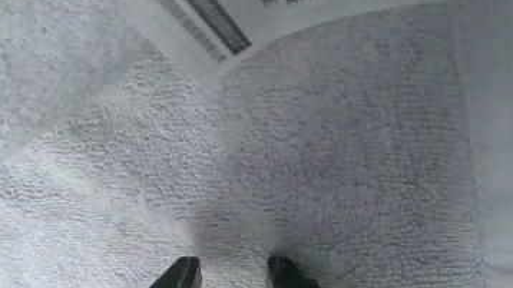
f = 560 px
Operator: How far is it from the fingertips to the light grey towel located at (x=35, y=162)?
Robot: Roughly 6.3 cm
